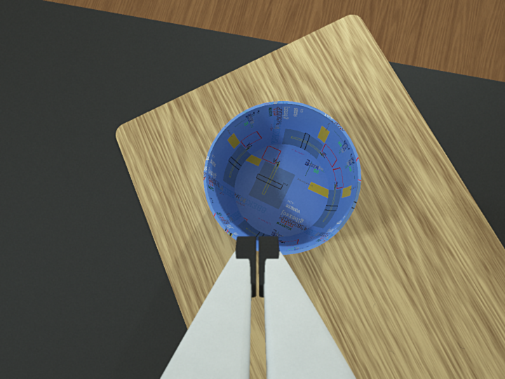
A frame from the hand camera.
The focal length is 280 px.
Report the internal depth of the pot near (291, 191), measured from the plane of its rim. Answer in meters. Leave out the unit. 0.087
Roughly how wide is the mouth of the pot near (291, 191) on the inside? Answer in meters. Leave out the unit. 0.141
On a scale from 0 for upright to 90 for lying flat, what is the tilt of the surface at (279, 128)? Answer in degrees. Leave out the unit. 11
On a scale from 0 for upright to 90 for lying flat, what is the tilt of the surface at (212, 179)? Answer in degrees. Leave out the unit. 2
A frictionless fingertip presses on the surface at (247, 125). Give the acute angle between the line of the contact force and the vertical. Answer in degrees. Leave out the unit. 87
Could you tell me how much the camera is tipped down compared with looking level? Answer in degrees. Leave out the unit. 79
